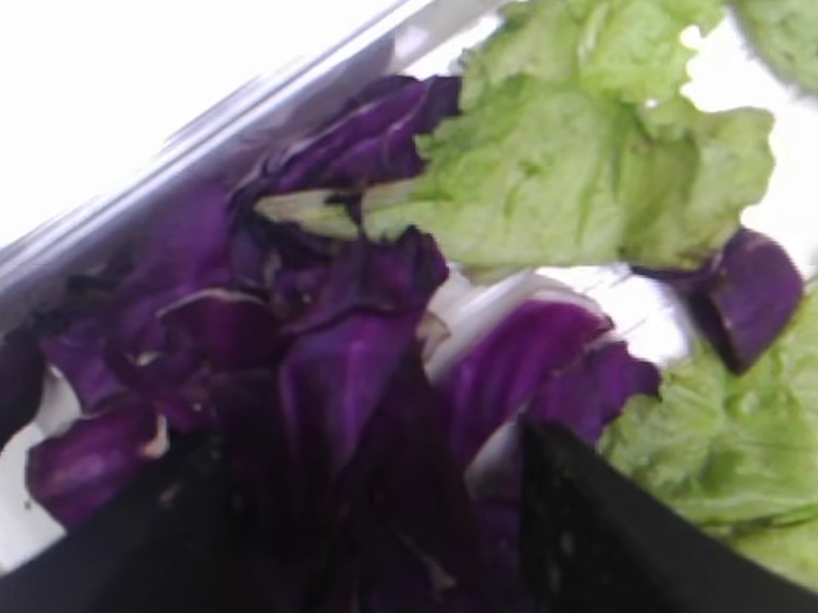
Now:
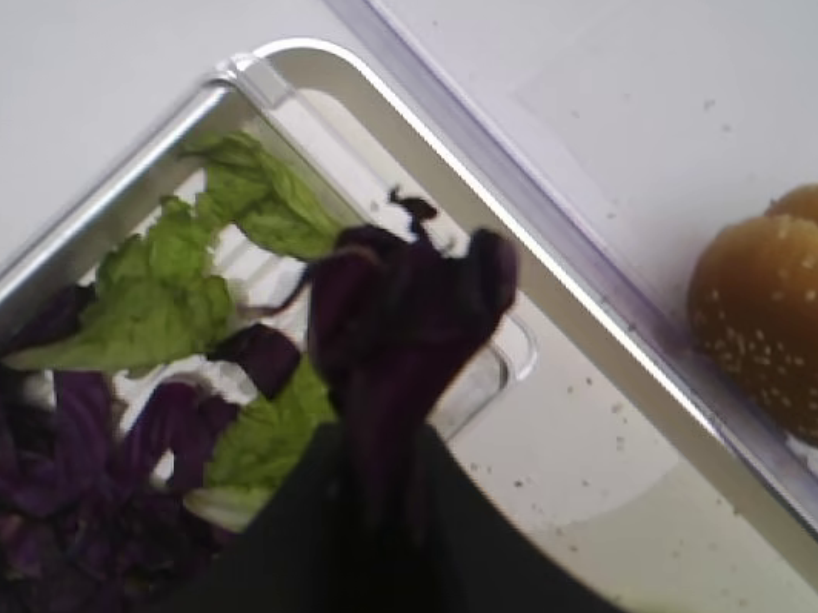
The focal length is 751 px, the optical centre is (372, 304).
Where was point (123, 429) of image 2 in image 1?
[431, 373]
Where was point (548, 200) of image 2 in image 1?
out of view
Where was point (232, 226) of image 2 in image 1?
[727, 13]
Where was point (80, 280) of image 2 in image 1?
[411, 69]
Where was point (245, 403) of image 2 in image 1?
[659, 362]
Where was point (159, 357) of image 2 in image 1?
[555, 253]
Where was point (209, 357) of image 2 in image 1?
[639, 269]
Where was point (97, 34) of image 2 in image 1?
out of view
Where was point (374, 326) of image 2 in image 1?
moved
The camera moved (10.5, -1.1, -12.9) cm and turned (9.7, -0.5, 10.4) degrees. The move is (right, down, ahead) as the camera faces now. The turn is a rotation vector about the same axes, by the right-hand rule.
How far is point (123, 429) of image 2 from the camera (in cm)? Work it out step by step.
Same point in image 1: (431, 373)
Lens distortion: small
Corrected for the turn = (431, 373) rotated by (-9.7, 0.5, -10.4) degrees = (463, 491)
Shift in x = 463 - 123 = 340 px
Pixels from centre = 463 - 372 = 91 px
Depth = (focal length * move right - pixels from centre * move ahead) / shift = (751 * 10.5 - 91 * (-12.9)) / 340 = (7885.5 - (-1173.9)) / 340 = 9059.4 / 340 = 26.6 cm
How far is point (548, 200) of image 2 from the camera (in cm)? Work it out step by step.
Same point in image 1: out of view, so can't triangulate
Estimated depth ≈ 27.7 cm
